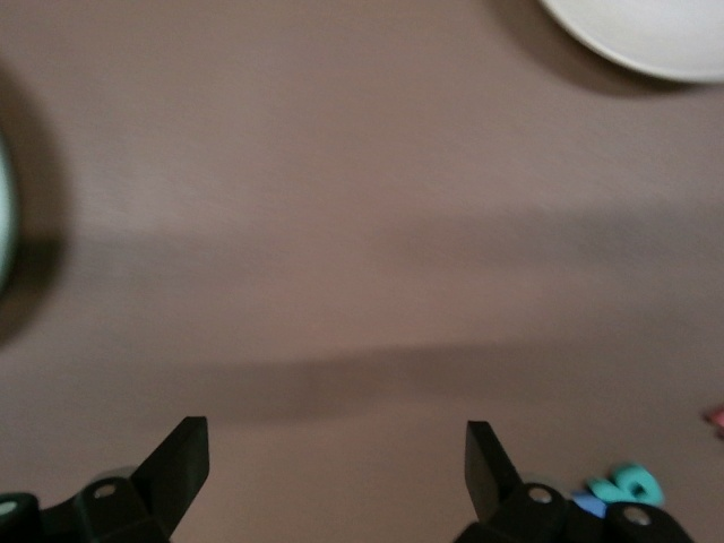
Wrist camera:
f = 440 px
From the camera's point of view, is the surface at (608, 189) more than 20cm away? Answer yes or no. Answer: yes
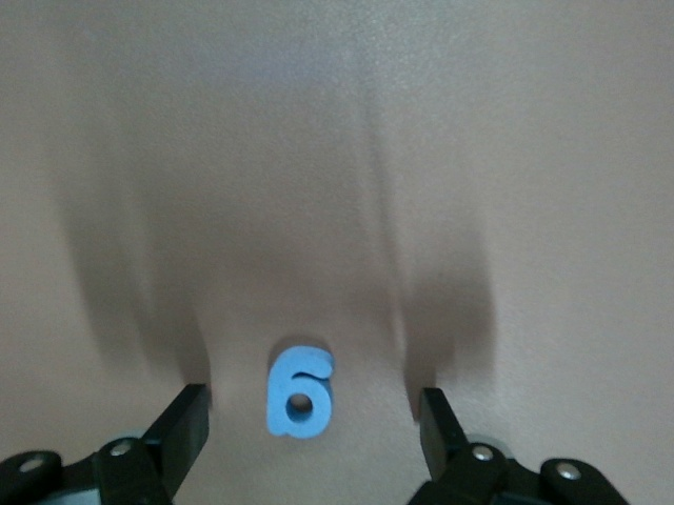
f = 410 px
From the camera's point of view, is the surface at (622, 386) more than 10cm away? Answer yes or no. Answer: yes
